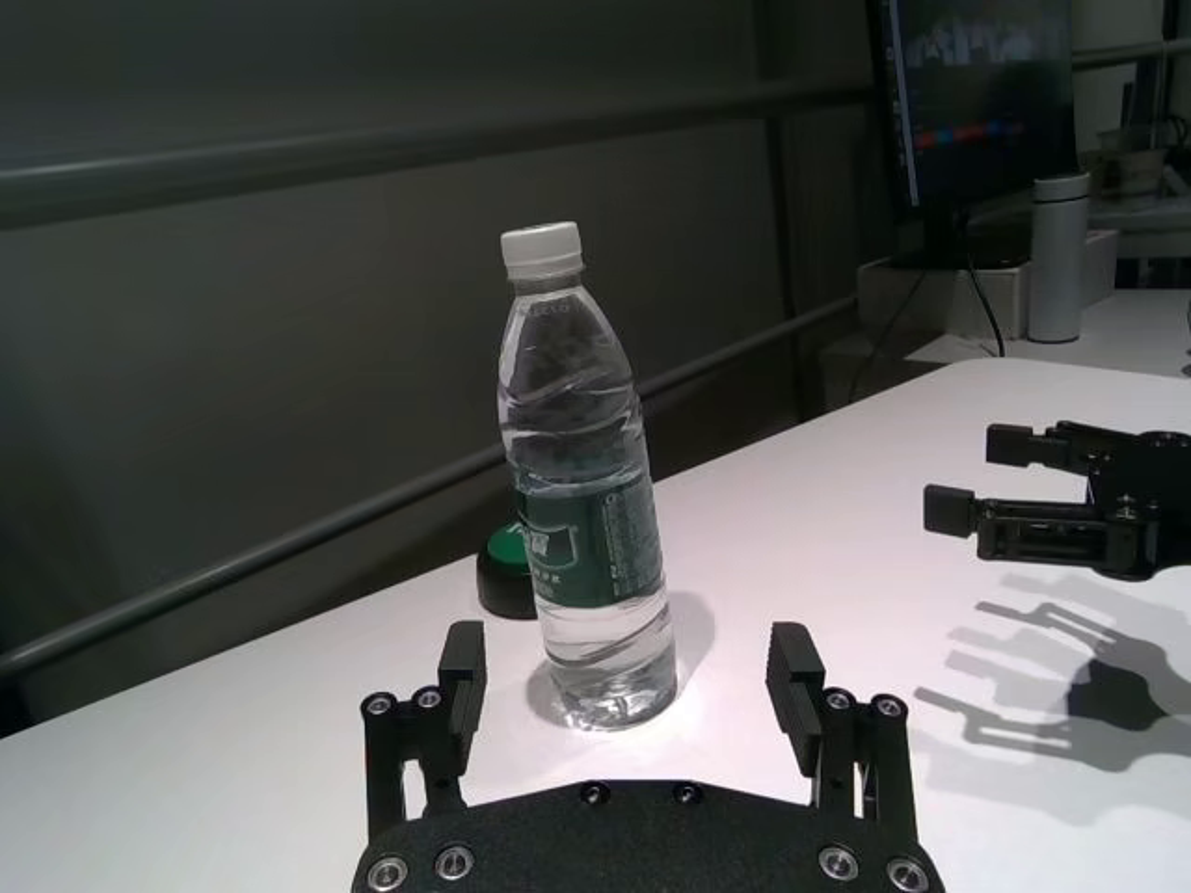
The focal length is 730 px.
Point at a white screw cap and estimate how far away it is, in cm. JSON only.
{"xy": [540, 252], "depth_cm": 28.4}
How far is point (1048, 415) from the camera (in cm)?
59.4
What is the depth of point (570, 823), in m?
0.103
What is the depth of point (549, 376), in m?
0.292
